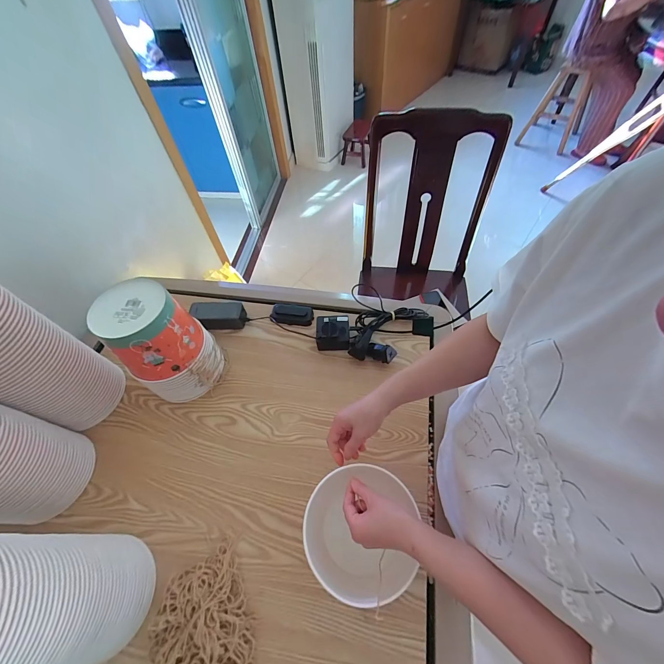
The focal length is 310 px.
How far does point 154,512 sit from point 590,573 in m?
0.64

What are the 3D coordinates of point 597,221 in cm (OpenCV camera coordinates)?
(21.4, -8.9, 24.8)

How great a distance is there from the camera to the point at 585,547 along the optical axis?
219 millimetres

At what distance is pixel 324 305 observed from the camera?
31.83 inches

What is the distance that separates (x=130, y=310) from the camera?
20.95 inches

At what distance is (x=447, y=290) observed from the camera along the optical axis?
4.391 ft

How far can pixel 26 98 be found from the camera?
91.1 centimetres

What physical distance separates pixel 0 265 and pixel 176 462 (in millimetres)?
1268

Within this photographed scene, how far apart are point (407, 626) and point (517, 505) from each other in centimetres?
34.3

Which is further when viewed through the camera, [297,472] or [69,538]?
[297,472]

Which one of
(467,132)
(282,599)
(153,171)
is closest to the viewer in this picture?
(282,599)

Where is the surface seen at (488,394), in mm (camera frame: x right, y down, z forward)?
(181, 73, 357)

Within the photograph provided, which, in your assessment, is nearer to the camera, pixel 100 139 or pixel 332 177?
pixel 100 139

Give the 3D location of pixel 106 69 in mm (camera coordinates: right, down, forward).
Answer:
(-664, -773, 908)

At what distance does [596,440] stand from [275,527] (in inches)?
19.92

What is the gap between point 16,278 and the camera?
1.25m

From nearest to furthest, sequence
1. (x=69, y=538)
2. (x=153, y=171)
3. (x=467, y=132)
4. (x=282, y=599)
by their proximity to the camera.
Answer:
(x=69, y=538) < (x=282, y=599) < (x=467, y=132) < (x=153, y=171)

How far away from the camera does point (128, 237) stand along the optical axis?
1.32m

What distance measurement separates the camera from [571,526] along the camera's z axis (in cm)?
23.1

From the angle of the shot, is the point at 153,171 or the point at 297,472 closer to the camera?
the point at 297,472

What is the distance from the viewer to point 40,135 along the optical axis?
1.00 metres

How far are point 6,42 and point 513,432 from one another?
4.540 ft

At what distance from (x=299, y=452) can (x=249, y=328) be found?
331 millimetres
